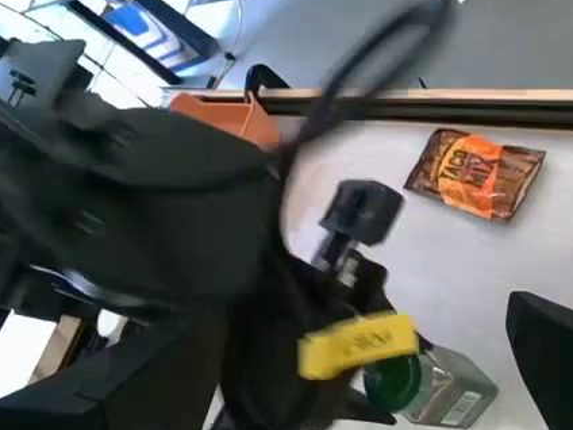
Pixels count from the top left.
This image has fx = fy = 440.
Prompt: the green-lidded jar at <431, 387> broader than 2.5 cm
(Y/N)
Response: Y.

